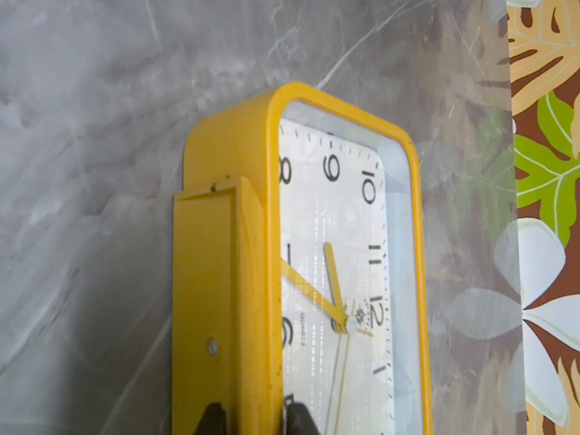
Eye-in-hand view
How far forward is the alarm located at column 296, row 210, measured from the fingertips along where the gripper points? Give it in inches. 1.8
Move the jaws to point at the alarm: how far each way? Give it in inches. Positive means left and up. (-0.5, 1.4)
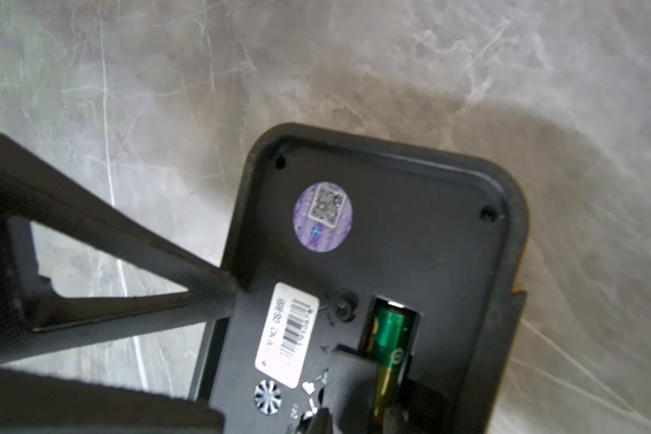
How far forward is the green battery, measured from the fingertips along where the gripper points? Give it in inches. 0.7
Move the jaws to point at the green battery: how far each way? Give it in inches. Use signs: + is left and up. (-0.4, 0.9)
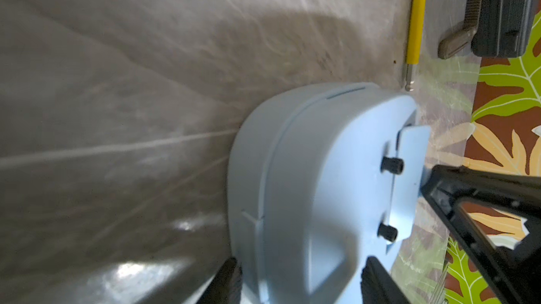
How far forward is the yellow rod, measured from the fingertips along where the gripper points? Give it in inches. 5.5
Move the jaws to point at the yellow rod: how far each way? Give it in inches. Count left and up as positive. (-3.3, 1.6)
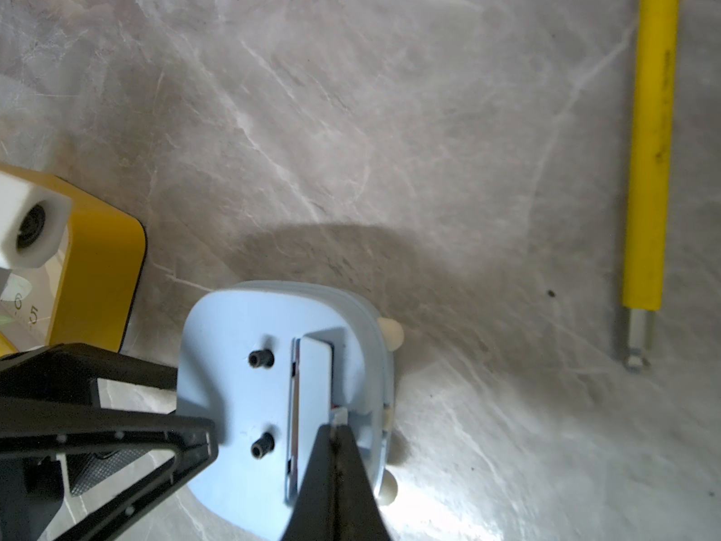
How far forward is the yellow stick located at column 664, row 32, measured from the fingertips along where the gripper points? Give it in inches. 2.3
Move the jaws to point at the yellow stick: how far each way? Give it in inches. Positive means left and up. (-4.2, 4.2)
